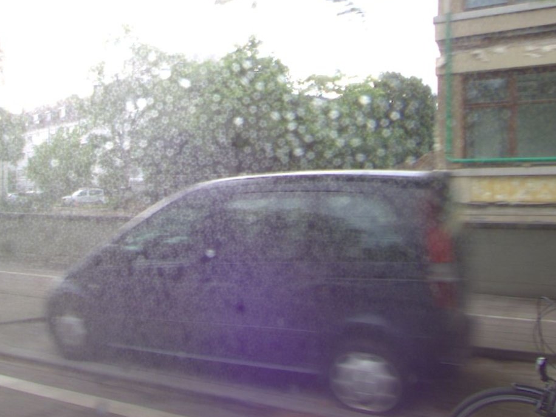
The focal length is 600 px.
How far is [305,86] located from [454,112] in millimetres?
52660

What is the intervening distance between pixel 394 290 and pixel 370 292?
0.20 metres

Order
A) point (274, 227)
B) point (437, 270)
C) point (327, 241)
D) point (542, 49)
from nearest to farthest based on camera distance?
point (437, 270)
point (327, 241)
point (274, 227)
point (542, 49)

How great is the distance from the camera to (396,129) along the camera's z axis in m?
69.5

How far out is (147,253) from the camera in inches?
218

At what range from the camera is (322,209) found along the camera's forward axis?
4763 mm

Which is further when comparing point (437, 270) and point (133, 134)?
point (133, 134)

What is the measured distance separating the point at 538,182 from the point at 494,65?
10.7 feet

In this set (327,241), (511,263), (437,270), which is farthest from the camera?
(511,263)

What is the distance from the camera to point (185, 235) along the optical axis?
682 centimetres

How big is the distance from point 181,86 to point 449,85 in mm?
25209

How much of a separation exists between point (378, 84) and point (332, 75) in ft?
17.3

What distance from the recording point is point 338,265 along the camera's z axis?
4655 millimetres

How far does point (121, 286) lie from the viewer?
5.43m

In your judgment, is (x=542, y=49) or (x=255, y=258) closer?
(x=255, y=258)

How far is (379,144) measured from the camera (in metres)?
68.3

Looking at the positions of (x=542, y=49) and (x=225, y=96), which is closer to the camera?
(x=542, y=49)

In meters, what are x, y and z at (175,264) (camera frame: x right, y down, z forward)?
(-0.91, 0.48, 5.26)

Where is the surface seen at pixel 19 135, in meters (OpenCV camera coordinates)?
(-15.91, -4.34, 34.94)

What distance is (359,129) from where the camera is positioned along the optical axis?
68.9 m

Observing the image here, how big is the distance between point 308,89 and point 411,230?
6129cm

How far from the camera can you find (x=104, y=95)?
148ft

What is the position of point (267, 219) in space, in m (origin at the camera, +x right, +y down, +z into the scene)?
(-0.12, 0.10, 5.96)
